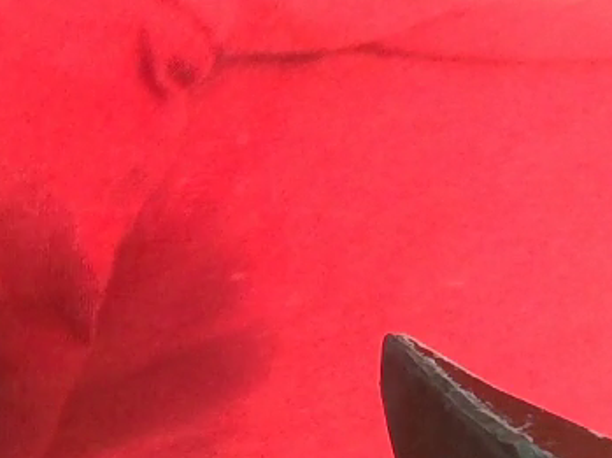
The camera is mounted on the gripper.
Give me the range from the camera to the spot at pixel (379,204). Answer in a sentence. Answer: The distance between the lens and the spot at pixel (379,204) is 0.207 m.
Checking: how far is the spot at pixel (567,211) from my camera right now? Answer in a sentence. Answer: Measured from the camera, the spot at pixel (567,211) is 0.251 m away.
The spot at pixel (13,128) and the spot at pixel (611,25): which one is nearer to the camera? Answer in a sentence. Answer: In the comparison between the spot at pixel (13,128) and the spot at pixel (611,25), the closer to the camera is the spot at pixel (13,128).
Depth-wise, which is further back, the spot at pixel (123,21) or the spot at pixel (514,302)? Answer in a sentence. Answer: Of the spot at pixel (123,21) and the spot at pixel (514,302), the more remote from the camera is the spot at pixel (514,302).
